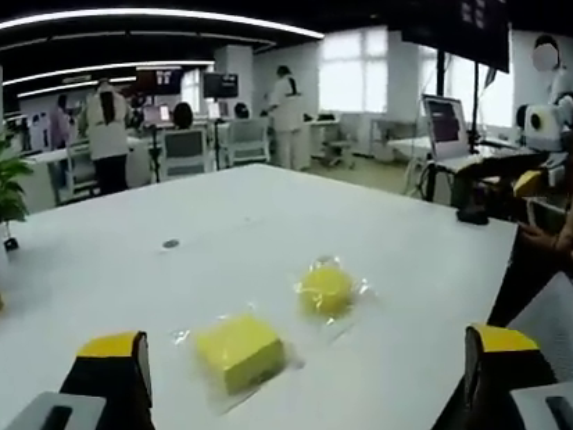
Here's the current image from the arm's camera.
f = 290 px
1. How wide does the hand have to open to take the yellow round block at [325, 287], in centimetres? Format: JSON
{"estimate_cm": 7.4}
2. Estimate, in the real 3D scene, the distance from the yellow round block at [325, 287] to the yellow square block at [242, 350]. Measure in centimetres. Format: JSON
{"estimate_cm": 16.2}
3. Depth-wise, the yellow round block at [325, 287] or the yellow square block at [242, 350]: which comes first? Format: JSON
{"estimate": "yellow square block"}
